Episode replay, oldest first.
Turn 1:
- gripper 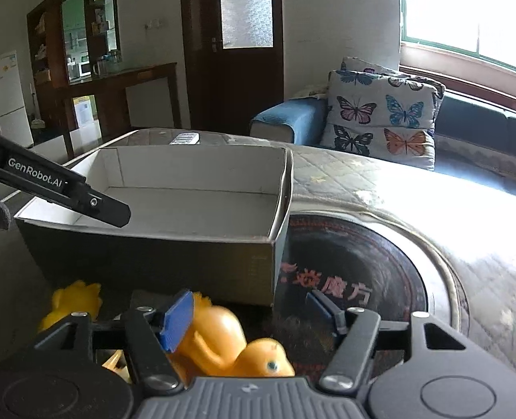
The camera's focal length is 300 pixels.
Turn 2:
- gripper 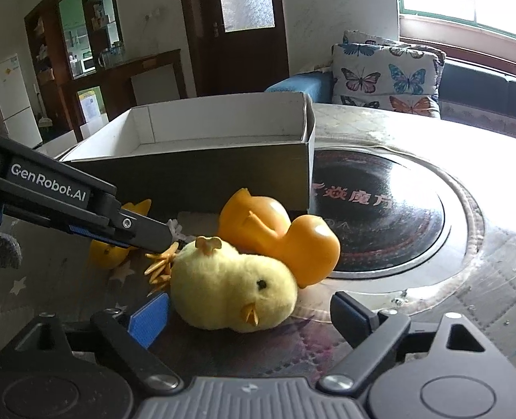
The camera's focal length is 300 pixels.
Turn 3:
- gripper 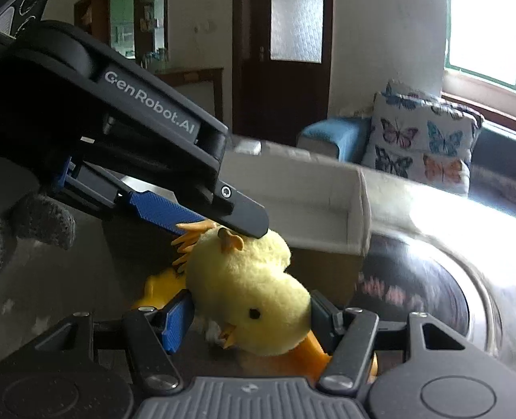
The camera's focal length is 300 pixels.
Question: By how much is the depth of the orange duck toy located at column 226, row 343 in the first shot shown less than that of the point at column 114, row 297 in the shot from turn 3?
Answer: 100 mm.

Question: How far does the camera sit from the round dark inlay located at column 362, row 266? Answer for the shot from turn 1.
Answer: 285 mm.

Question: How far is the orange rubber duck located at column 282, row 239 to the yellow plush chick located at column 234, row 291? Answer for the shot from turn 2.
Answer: 58 mm.

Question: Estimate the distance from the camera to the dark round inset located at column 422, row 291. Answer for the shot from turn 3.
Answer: 289 mm.

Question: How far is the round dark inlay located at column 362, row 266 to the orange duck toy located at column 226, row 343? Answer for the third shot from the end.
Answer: 174 mm.

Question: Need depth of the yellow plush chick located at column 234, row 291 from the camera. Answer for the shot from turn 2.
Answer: 152 mm.

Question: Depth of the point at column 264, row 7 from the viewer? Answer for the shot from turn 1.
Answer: 2012 mm.

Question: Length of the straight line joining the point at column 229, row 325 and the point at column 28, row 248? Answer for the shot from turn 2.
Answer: 280 mm.

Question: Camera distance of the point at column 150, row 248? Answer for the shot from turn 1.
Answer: 218 mm.

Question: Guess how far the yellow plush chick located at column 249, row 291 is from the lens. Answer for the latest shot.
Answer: 118 mm.

